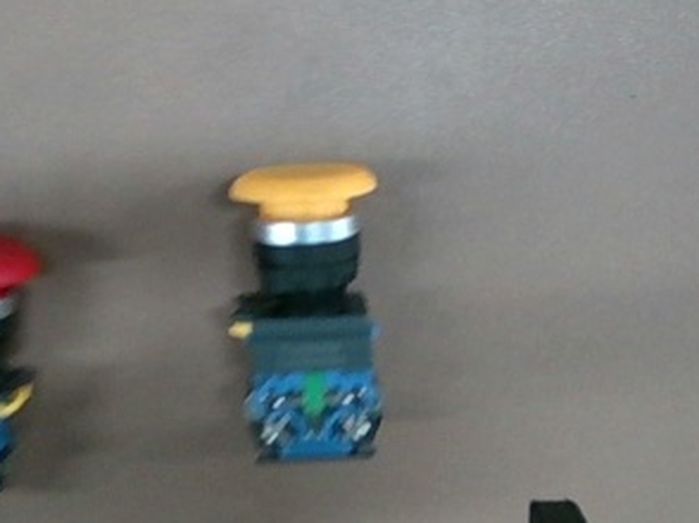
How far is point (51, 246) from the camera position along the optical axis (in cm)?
27.2

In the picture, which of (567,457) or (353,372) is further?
(567,457)

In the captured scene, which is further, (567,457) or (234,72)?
(567,457)

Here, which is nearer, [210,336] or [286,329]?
[286,329]

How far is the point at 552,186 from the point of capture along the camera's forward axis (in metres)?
0.28

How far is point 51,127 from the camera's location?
26.5 centimetres

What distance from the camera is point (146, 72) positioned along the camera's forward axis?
10.42 inches

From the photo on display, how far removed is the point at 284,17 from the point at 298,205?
0.185ft

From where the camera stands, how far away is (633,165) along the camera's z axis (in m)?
0.28

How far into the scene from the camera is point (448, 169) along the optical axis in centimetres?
27.5

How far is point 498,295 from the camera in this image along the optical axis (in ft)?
0.93

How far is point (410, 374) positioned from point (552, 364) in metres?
0.04

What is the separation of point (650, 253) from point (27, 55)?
195 millimetres

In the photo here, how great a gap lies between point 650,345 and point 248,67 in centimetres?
14.8

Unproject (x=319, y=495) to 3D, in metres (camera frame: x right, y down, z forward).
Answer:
(-0.009, 0.071, 0.289)

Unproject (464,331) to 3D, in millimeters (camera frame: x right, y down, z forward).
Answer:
(35, 21, 283)

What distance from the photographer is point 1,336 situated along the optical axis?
0.26 meters

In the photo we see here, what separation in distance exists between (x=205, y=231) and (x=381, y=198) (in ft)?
0.17

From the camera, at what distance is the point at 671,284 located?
284 millimetres

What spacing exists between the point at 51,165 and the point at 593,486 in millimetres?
192

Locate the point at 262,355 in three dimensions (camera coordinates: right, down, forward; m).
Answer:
(-0.024, 0.026, 0.258)
